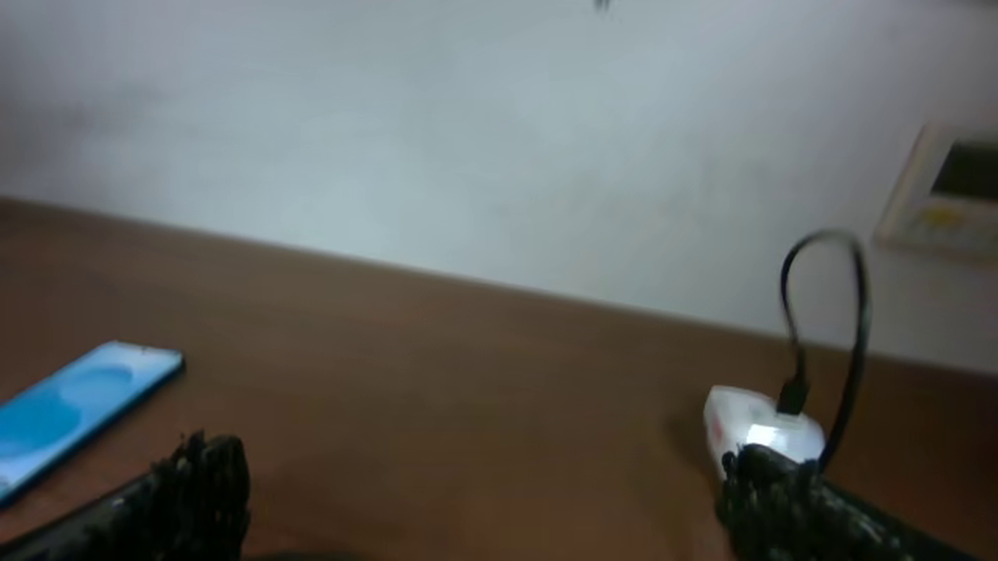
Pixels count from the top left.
Ignoring sideways offset, the white adapter is ahead of the fingertips along the tool axis by 8.3 inches.
Relative to the jaws, the side-to-side position of the white adapter is 6.8 inches right.
